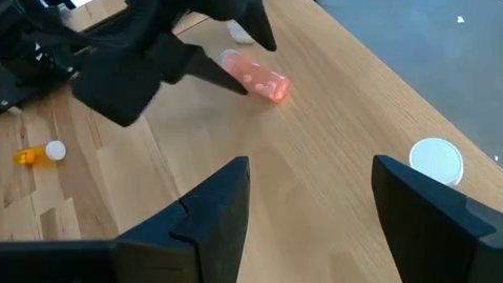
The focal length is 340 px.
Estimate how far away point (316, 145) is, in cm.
25.7
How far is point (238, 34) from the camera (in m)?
0.330
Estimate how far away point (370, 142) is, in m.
0.251
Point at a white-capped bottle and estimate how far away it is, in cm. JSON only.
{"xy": [434, 159], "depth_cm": 17.5}
